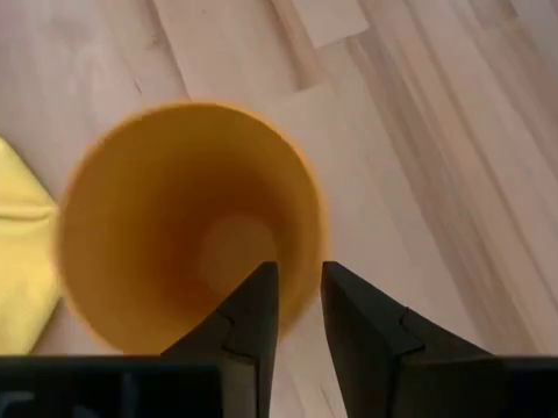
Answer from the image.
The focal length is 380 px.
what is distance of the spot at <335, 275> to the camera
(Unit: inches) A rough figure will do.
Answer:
4 in
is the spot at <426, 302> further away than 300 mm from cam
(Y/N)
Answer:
N
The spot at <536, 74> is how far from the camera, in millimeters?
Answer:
258 mm
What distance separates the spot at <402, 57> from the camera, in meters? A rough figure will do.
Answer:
0.26 m
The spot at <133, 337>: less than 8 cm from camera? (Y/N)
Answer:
N
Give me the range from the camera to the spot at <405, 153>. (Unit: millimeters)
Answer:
248 mm
